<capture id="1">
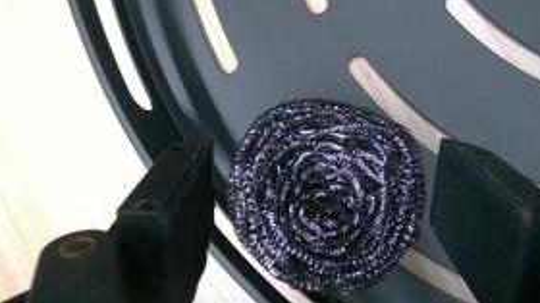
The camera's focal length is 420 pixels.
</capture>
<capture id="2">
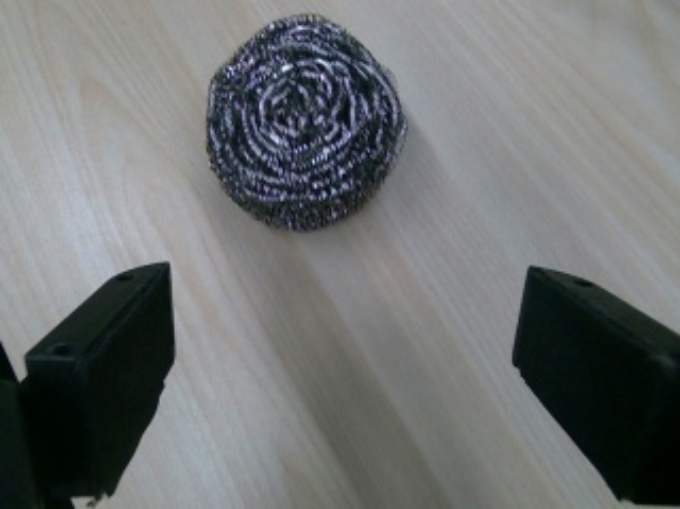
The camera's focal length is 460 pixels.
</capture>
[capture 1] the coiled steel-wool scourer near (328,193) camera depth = 9.5 cm.
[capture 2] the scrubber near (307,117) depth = 12.4 cm.
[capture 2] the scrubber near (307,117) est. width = 5.6 cm.
